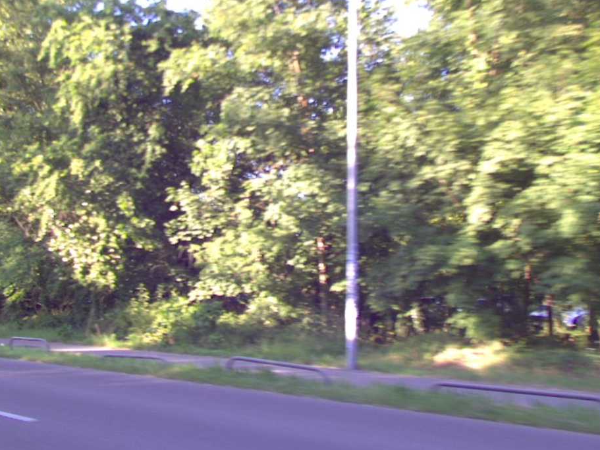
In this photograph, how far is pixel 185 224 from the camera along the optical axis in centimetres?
2189

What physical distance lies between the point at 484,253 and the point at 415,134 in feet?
8.98

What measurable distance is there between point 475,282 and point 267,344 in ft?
18.6

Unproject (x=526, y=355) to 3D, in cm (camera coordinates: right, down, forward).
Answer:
(421, 239, 1255)

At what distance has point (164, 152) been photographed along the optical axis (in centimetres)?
1999

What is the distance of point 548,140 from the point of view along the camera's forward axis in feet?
42.9

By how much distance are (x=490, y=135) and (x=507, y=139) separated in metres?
0.84

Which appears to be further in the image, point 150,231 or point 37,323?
point 37,323

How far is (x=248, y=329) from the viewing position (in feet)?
56.8

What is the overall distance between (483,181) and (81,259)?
11017 millimetres

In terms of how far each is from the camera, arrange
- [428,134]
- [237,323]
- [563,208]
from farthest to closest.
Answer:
[237,323]
[428,134]
[563,208]

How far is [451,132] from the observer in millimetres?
12714

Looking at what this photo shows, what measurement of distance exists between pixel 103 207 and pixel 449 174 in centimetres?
1122

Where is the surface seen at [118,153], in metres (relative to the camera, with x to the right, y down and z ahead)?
(-6.01, -2.29, 21.55)

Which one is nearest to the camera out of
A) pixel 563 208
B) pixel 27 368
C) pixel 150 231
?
pixel 27 368

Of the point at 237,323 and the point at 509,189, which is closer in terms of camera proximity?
the point at 509,189

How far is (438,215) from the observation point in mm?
16273

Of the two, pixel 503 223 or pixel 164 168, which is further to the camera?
pixel 164 168

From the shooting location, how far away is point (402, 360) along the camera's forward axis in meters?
13.7

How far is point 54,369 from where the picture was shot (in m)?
11.2

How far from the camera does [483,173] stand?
491 inches

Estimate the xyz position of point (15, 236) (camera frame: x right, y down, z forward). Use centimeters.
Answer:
(-915, 35, 2044)

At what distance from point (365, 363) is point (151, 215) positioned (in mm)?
9999
